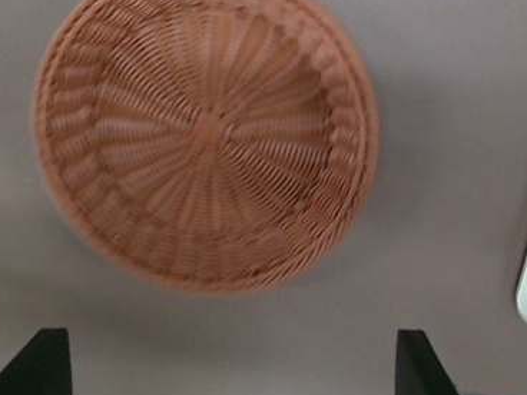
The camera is 50.3 cm above the work surface.
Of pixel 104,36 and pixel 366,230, pixel 366,230 is lower.
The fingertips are 36.4 cm off the work surface.
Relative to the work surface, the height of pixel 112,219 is 3.2 cm.
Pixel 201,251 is 2.7 cm above the work surface.
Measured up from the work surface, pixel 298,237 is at 3.9 cm.
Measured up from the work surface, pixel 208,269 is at 4.0 cm.
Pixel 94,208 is 3.7 cm above the work surface.
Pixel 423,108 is 0.0 cm above the work surface.
